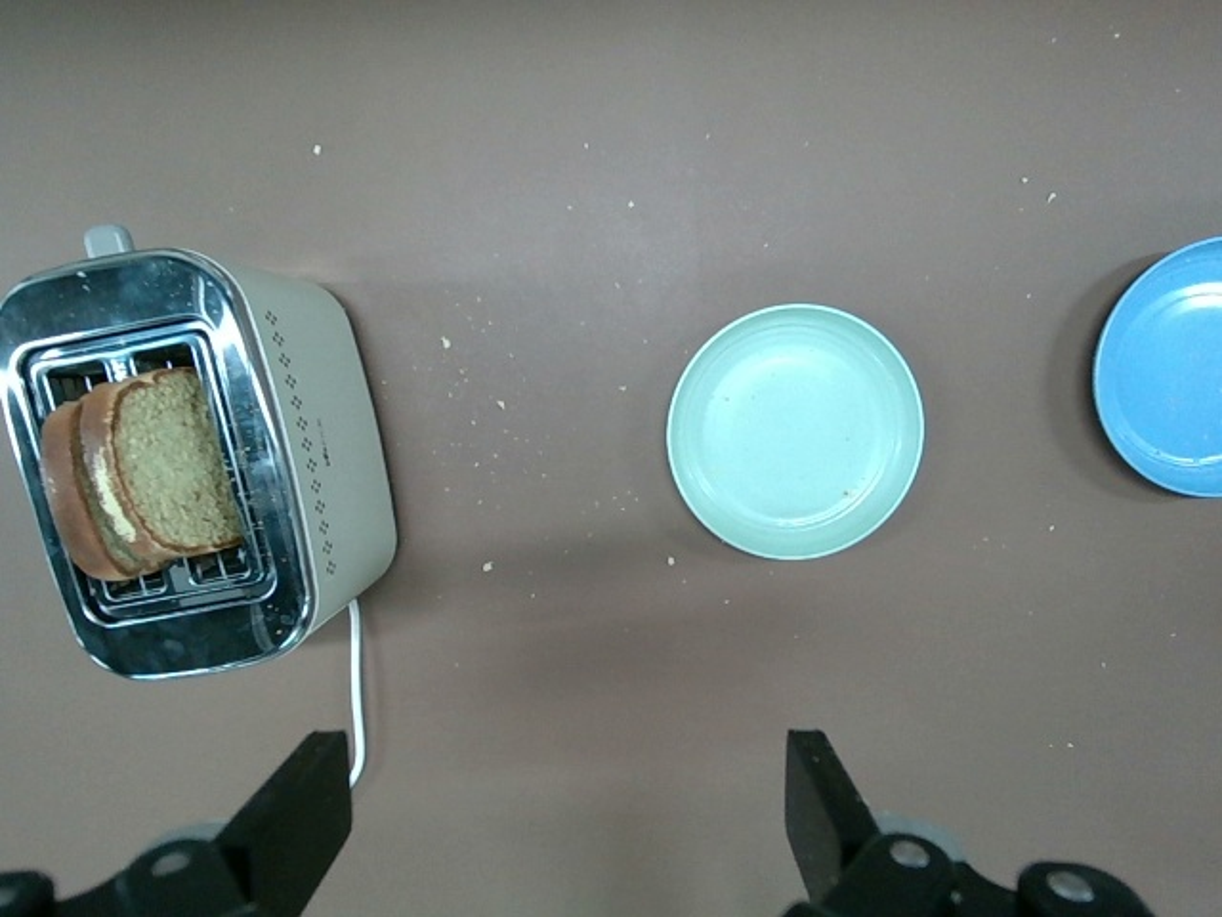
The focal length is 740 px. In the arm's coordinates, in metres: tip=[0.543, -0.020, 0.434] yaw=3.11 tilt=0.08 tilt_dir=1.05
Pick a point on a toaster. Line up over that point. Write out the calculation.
Toaster: pixel (270, 344)
Where the gripper would land: (625, 457)
Gap right in the picture ≈ -0.203 m
Gap up in the picture ≈ 0.094 m
Picture right, in the arm's axes = (cos(yaw), sin(yaw)) = (cos(3.11), sin(3.11)) = (-1.000, 0.032)
Picture up, in the arm's axes = (-sin(yaw), cos(yaw)) = (-0.032, -1.000)
Move = gap right · picture right + gap up · picture up = -0.203 · (-1.000, 0.032) + 0.094 · (-0.032, -1.000) = (0.200, -0.100) m
Target = tip + move = (0.543, -0.020) + (0.200, -0.100) = (0.743, -0.120) m
Length of the move = √(0.200² + (-0.100)²) = 0.224 m
Lined up before moving (within 0.02 m)? 0.224 ≥ 0.02, so no
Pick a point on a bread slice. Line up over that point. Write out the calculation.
Bread slice: pixel (149, 501)
Where the gripper would land: (625, 457)
Gap right in the picture ≈ -0.249 m
Gap up in the picture ≈ 0.012 m (measured parallel to the ground, though from here the point appears below the landing spot)
Picture right, in the arm's axes = (cos(yaw), sin(yaw)) = (cos(3.11), sin(3.11)) = (-1.000, 0.032)
Picture up, in the arm's axes = (-sin(yaw), cos(yaw)) = (-0.032, -1.000)
Move = gap right · picture right + gap up · picture up = -0.249 · (-1.000, 0.032) + 0.012 · (-0.032, -1.000) = (0.249, -0.020) m
Target = tip + move = (0.543, -0.020) + (0.249, -0.020) = (0.792, -0.040) m
Length of the move = √(0.249² + (-0.020)²) = 0.250 m
Lined up before moving (within 0.02 m)? 0.250 ≥ 0.02, so no
